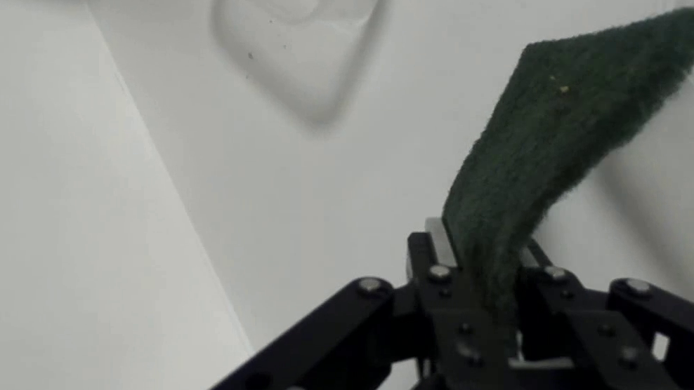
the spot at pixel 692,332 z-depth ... 0.10 meters.
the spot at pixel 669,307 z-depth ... 0.11 meters.
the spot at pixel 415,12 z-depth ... 0.32 meters.
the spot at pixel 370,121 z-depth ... 0.35 meters.
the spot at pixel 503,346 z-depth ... 0.09 meters.
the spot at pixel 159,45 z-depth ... 0.53 meters.
